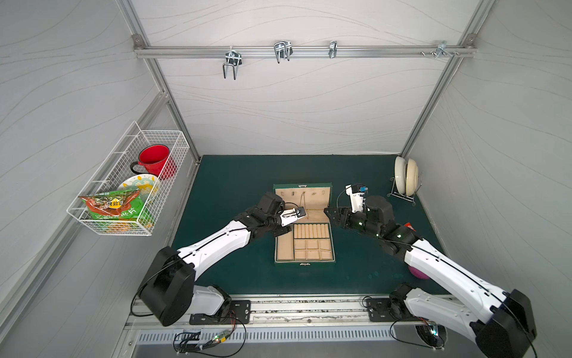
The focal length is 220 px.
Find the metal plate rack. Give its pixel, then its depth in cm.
(411, 199), 101.6 cm
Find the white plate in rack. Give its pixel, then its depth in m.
(400, 162), 0.980 m
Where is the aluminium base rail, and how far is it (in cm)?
(343, 310), 76.8 cm
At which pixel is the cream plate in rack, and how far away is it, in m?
(412, 173), 0.942 m
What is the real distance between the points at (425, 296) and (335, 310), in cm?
30.3
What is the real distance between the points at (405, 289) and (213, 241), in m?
0.608
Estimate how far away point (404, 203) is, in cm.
102.7
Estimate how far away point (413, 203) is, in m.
1.021
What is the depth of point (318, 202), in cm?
89.4
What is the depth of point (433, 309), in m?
0.565
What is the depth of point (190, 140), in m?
1.153
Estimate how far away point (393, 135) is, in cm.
117.5
